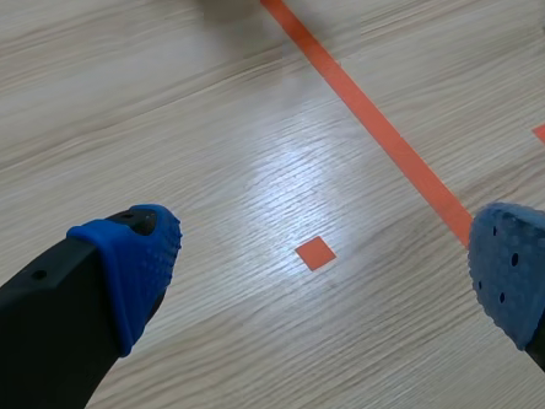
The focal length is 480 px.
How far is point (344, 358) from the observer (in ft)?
0.93

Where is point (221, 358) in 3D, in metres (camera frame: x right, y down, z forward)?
(-0.030, 0.090, 0.284)

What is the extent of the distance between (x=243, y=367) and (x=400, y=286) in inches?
4.34

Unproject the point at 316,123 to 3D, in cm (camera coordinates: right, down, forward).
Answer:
(3.4, -6.3, 37.4)

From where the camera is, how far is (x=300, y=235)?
32.5cm

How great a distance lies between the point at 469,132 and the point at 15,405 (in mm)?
365

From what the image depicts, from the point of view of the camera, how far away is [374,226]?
32.8 centimetres

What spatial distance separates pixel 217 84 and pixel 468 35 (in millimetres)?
229

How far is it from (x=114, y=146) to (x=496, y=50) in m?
0.33

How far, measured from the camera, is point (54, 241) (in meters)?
0.32

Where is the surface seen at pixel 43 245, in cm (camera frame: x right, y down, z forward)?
(-15.2, 2.7, 32.3)

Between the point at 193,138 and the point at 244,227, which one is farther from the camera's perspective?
the point at 193,138

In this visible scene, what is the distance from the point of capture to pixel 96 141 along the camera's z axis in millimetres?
367

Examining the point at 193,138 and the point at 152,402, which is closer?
the point at 152,402

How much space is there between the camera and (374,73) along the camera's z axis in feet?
1.32

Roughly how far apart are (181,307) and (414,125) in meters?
0.22

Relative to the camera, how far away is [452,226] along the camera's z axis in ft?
1.07

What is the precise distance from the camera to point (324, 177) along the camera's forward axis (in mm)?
349

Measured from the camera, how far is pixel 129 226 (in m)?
0.10

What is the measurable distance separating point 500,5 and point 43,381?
49.8 centimetres

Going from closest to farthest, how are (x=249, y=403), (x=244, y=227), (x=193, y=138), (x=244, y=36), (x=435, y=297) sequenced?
(x=249, y=403)
(x=435, y=297)
(x=244, y=227)
(x=193, y=138)
(x=244, y=36)

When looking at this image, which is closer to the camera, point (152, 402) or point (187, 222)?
point (152, 402)

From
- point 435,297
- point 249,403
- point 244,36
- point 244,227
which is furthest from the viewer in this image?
point 244,36
